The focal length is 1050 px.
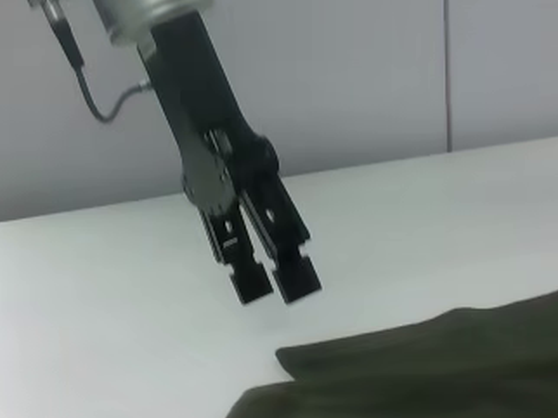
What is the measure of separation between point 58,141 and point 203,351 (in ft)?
1.002

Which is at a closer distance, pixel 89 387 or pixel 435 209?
pixel 89 387

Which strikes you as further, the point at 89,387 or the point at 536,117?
the point at 536,117

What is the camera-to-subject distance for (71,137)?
2.752ft

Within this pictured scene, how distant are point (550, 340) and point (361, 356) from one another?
10.1cm

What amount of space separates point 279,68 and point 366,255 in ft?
0.687

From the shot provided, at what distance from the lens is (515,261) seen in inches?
26.54

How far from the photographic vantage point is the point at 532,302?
623 mm

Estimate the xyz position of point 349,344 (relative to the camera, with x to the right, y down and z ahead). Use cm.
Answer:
(3.9, 7.6, 59.3)

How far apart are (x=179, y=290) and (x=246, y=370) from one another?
116 millimetres

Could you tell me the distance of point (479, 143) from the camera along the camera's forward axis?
89.0 cm

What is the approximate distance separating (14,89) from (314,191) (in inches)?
9.83

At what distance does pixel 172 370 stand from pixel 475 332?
17.0cm

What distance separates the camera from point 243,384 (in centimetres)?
56.3

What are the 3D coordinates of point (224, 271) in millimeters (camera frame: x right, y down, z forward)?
(-36, 42, 698)

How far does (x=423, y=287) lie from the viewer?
0.652 metres

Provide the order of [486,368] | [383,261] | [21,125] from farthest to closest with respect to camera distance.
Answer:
[21,125]
[383,261]
[486,368]

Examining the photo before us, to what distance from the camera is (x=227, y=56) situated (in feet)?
2.734

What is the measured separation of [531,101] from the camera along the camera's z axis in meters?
0.889

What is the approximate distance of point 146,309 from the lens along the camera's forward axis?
656mm

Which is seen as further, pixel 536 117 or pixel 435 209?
pixel 536 117

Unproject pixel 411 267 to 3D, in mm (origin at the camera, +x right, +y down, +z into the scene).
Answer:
(85, 38, 679)

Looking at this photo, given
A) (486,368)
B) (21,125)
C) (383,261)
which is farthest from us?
(21,125)
